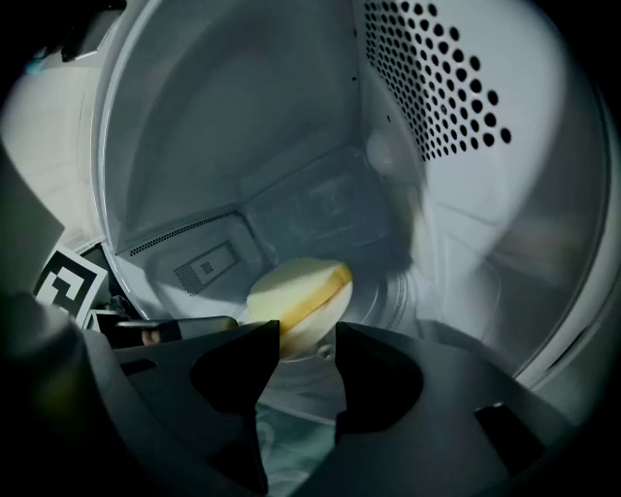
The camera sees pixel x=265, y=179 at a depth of 252 mm.
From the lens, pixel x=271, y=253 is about 348 mm away.
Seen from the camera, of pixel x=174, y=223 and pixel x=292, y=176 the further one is pixel x=292, y=176.
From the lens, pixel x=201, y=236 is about 244 mm away.
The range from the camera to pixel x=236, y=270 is 295 mm.
